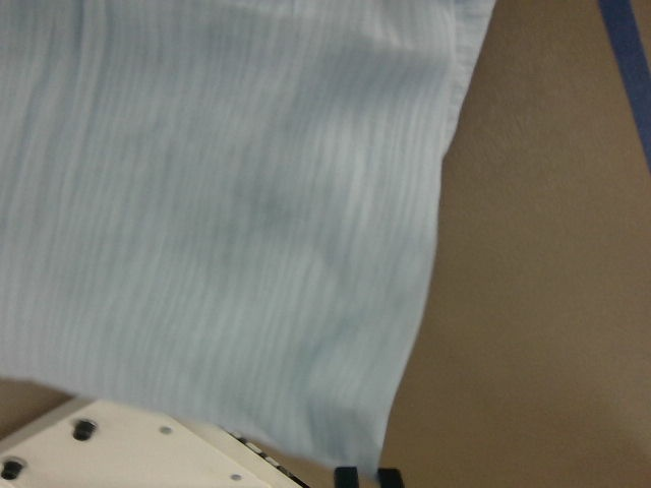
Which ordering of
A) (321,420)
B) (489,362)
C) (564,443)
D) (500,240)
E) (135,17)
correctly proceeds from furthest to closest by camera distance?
(564,443)
(489,362)
(500,240)
(321,420)
(135,17)

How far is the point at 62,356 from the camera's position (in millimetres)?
187

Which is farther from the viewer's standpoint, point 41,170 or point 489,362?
point 489,362

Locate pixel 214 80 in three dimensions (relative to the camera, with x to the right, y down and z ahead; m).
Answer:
(-0.042, -0.060, 0.175)

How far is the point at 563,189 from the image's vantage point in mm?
201

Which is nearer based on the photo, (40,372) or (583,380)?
(40,372)

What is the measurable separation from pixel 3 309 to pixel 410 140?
0.17 meters

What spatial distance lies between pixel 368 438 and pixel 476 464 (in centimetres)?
14.5

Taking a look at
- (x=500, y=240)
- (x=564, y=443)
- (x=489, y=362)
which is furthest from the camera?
(x=564, y=443)

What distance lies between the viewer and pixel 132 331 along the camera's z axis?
0.19 m

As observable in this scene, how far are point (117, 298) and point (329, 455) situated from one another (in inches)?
4.04

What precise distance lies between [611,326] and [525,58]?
149 mm

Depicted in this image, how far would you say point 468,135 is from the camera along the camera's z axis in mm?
187

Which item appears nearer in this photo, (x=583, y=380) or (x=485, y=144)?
(x=485, y=144)

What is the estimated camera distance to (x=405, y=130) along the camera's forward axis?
0.18 metres

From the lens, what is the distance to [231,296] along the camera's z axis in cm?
19.0

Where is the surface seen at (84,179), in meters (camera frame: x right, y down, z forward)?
(-0.093, -0.024, 0.181)

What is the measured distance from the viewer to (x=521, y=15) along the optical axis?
0.17m

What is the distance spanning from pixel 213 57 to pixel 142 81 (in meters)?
0.03

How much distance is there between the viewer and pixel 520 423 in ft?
0.89

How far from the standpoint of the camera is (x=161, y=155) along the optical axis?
0.595ft

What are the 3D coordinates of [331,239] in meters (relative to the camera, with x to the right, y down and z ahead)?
(0.002, -0.001, 0.186)

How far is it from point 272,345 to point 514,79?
0.456 feet
